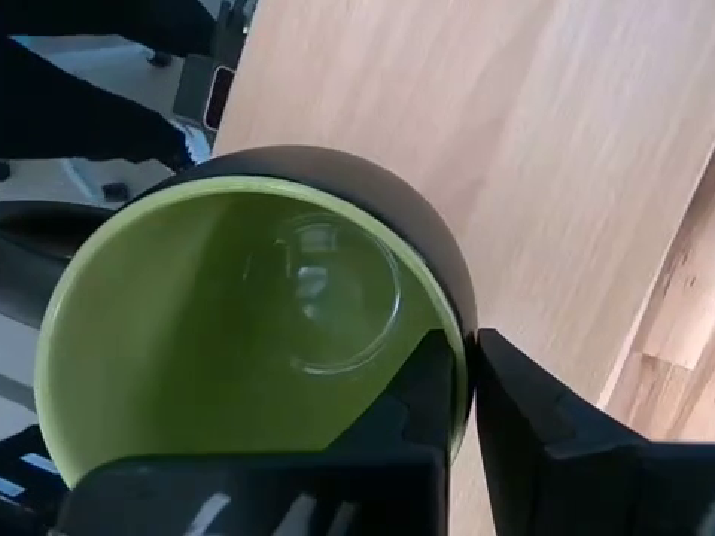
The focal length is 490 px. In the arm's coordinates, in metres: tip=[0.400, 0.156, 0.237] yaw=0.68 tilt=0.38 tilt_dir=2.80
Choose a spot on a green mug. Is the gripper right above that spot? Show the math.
Green mug: pixel (242, 298)
Spot straight below the gripper: (492, 305)
Error right in the image ~ -0.073 m
Error up in the image ~ 0.008 m
Image right, in the arm's axes = (cos(yaw), sin(yaw)) = (cos(0.68), sin(0.68)) = (0.778, 0.629)
Image up, in the arm's axes = (-sin(yaw), cos(yaw)) = (-0.629, 0.778)
Move = error right * image right + error up * image up = -0.073 * (0.778, 0.629) + 0.008 * (-0.629, 0.778) = (-0.062, -0.040) m
Goal = tip + move = (0.400, 0.156) + (-0.062, -0.040) = (0.338, 0.116) m
Length of the move = sqrt((-0.062)**2 + (-0.040)**2) = 0.074 m
Lined up (within 0.02 m)? 0.074 >= 0.02, so no
